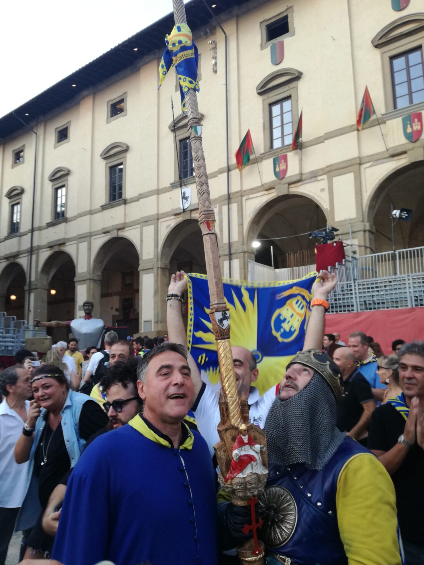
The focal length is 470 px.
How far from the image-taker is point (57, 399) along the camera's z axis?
3.34 meters

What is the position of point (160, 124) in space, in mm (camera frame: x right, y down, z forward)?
(-2141, -6495, 19250)

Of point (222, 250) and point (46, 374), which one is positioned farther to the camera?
point (222, 250)

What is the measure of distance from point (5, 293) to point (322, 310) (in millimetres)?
25889

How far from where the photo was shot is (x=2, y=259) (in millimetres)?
25578

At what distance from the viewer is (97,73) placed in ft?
69.6

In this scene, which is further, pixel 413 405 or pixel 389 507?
pixel 413 405

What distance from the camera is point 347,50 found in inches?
579

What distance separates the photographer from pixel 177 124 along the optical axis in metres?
18.7

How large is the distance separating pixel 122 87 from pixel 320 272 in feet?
65.0

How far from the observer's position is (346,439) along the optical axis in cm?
210

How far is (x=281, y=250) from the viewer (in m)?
22.0

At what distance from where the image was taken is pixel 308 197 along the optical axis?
50.1 ft

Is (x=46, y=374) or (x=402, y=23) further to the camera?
(x=402, y=23)

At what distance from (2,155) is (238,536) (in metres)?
29.1

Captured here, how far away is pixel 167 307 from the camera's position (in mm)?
3719

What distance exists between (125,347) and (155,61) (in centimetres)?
1772

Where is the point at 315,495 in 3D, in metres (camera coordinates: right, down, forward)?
(0.43, 0.89, 1.96)

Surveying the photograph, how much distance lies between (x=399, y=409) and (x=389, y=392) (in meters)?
1.07

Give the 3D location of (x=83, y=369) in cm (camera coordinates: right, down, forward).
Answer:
(-266, 180, 968)

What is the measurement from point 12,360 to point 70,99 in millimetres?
14190

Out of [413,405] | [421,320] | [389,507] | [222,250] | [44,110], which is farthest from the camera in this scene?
[44,110]

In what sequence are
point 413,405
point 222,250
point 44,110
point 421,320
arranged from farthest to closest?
point 44,110, point 222,250, point 421,320, point 413,405
